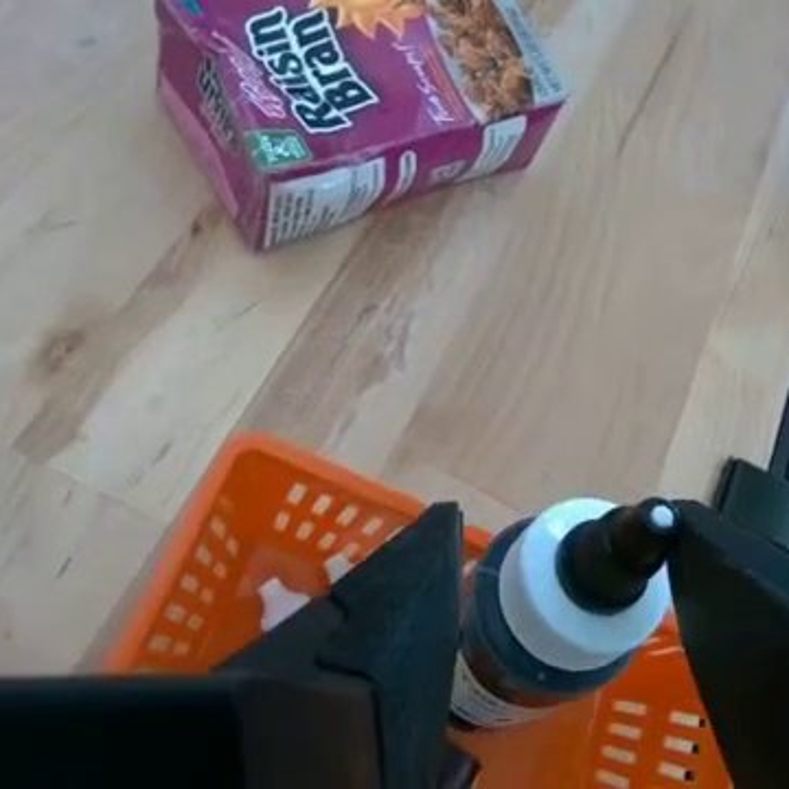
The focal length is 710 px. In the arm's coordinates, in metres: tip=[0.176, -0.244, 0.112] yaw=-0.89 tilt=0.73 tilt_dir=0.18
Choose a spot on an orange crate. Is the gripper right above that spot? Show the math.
Orange crate: pixel (261, 575)
Spot straight below the gripper: (560, 525)
Gap right in the image ~ -0.033 m
Gap up in the image ~ -0.004 m
Image right, in the arm's axes = (cos(yaw), sin(yaw)) = (cos(-0.89), sin(-0.89)) = (0.629, -0.777)
Image up, in the arm's axes = (-sin(yaw), cos(yaw)) = (0.777, 0.629)
Move = gap right * image right + gap up * image up = -0.033 * (0.629, -0.777) + (-0.004) * (0.777, 0.629) = (-0.024, 0.023) m
New position = tip + move = (0.176, -0.244) + (-0.024, 0.023) = (0.152, -0.221) m
Distance to move = sqrt((-0.024)**2 + 0.023**2) = 0.033 m
Lined up (within 0.02 m)? 0.033 >= 0.02, so no
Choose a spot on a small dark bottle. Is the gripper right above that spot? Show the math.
Small dark bottle: pixel (553, 614)
Spot straight below the gripper: (560, 525)
Gap right in the image ~ 0.001 m
Gap up in the image ~ -0.013 m
Image right, in the arm's axes = (cos(yaw), sin(yaw)) = (cos(-0.89), sin(-0.89)) = (0.629, -0.777)
Image up, in the arm's axes = (-sin(yaw), cos(yaw)) = (0.777, 0.629)
Move = gap right * image right + gap up * image up = 0.001 * (0.629, -0.777) + (-0.013) * (0.777, 0.629) = (-0.009, -0.009) m
New position = tip + move = (0.176, -0.244) + (-0.009, -0.009) = (0.167, -0.253) m
Distance to move = sqrt((-0.009)**2 + (-0.009)**2) = 0.013 m
Lined up (within 0.02 m)? 0.013 < 0.02, so yes
